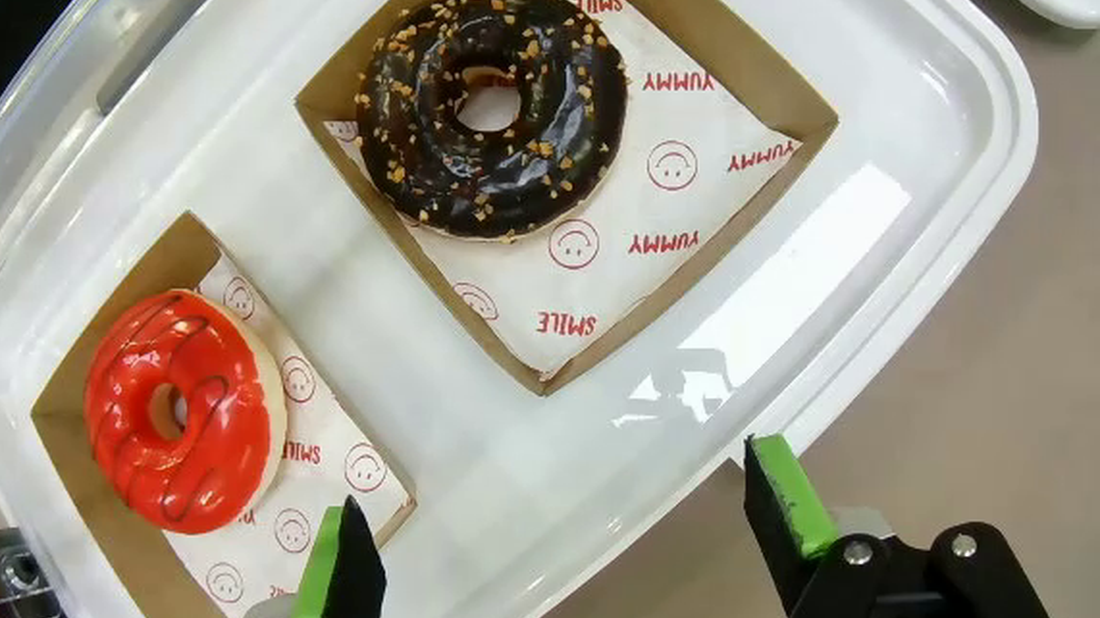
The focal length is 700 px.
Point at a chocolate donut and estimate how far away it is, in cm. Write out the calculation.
Location: (469, 181)
Edge pixels: (357, 108), (625, 108)
Apparent size = 625 − 357 = 268 px
True size ≈ 9.2 cm
Distance = focal length × true size / apparent size = 700 × 9.2 / 268 = 24.0 cm
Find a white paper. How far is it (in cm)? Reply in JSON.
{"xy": [550, 291], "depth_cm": 23.4}
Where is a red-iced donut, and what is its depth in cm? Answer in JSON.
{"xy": [189, 480], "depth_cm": 23.6}
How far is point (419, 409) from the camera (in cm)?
24.5
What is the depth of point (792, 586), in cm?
9.5
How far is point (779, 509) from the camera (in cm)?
10.3
